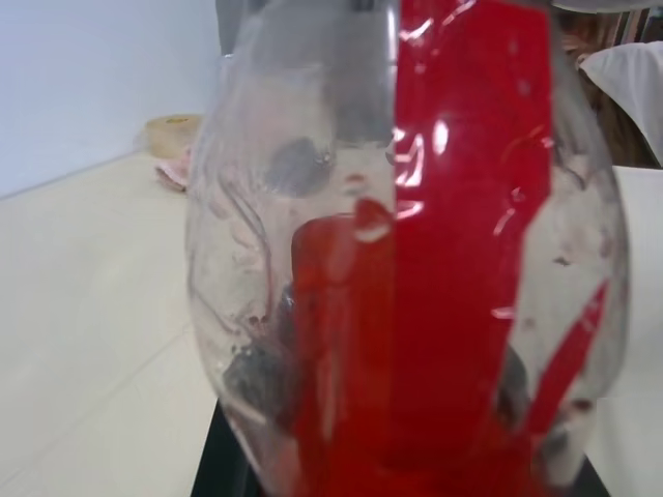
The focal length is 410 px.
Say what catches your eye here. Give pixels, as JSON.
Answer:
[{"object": "translucent red drink", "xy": [466, 229]}, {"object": "bottle", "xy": [414, 260]}]

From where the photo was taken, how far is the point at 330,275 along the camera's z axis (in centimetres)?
11.8

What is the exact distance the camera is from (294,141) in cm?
20.0

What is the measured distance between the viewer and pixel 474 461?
61 mm

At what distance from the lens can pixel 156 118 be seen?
0.729 metres

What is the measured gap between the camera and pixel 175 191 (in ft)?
1.784

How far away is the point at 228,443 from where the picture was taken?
6.3 centimetres

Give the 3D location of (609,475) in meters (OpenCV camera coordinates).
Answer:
(0.131, 0.106, 0.189)

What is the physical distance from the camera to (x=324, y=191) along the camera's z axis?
0.606ft

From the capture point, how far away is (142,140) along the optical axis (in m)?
0.724

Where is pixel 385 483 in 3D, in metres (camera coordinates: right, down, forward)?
(0.010, 0.043, 0.075)
